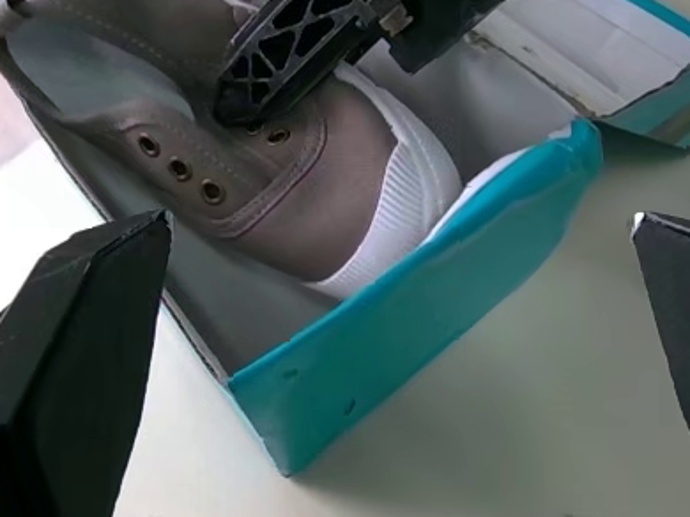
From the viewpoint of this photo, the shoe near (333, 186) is 21.5 cm away.
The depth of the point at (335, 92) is 21.9 cm.
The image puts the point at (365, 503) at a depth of 20.2 cm.
